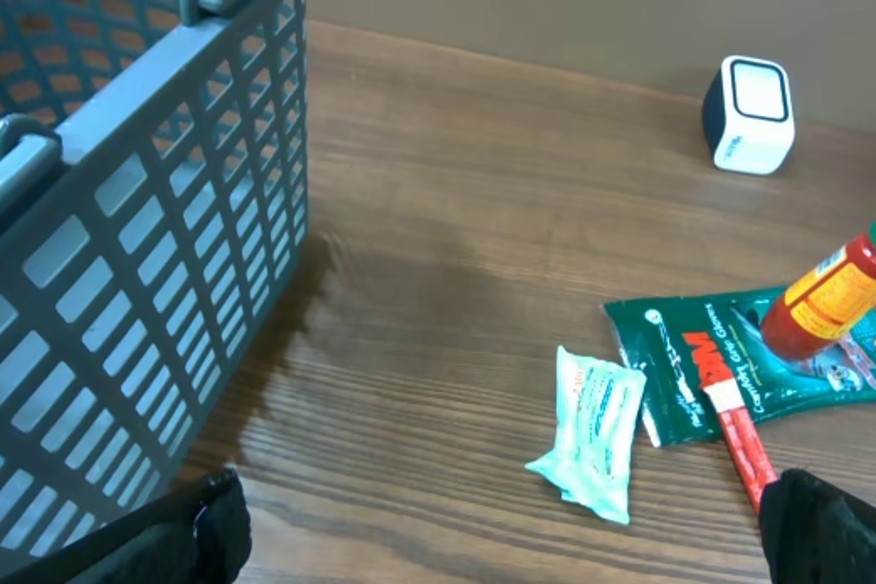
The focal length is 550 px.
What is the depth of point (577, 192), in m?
0.60
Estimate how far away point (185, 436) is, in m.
0.35
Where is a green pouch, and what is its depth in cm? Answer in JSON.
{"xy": [865, 371], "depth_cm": 50.6}
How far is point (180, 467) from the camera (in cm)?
36.9
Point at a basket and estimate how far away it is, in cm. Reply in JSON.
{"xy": [138, 93], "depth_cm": 18.8}
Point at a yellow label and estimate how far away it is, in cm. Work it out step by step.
Pixel: (826, 313)
Endpoints: (824, 283), (859, 317)
Size in pixels = sqrt((859 - 824)**2 + (317 - 283)**2) = 49 px
Physical size ~ 3.9 cm
Depth = focal length * physical size / size in pixels = 550 * 3.9 / 49 = 43.8 cm
